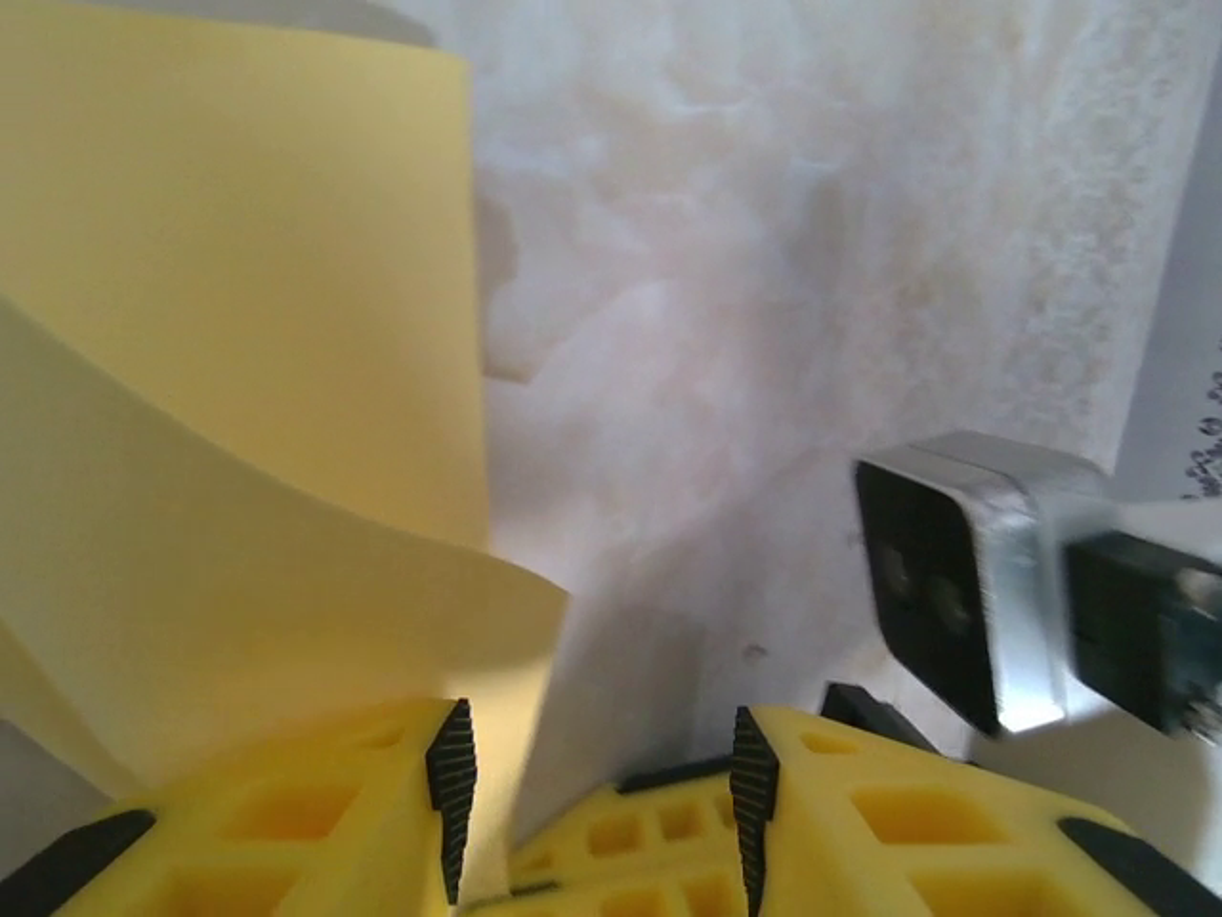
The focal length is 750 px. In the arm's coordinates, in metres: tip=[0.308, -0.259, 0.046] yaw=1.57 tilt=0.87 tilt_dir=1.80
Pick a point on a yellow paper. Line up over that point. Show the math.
Yellow paper: at (235, 201)
Where the gripper would land: (455, 656)
Offset right in the image ≈ -0.025 m
Offset up in the image ≈ 0.064 m
Image right, in the arm's axes = (cos(yaw), sin(yaw)) = (cos(1.57), sin(1.57)) = (0.001, 1.000)
Image up, in the arm's axes = (-sin(yaw), cos(yaw)) = (-1.000, 0.001)
Move = offset right · image right + offset up · image up = -0.025 · (0.001, 1.000) + 0.064 · (-1.000, 0.001) = (-0.064, -0.025) m
Goal = tip + move = (0.308, -0.259) + (-0.064, -0.025) = (0.244, -0.284) m
Distance to move = √((-0.064)² + (-0.025)²) = 0.069 m
Lined up to begin with (within 0.02 m)? 0.069 ≥ 0.02, so no
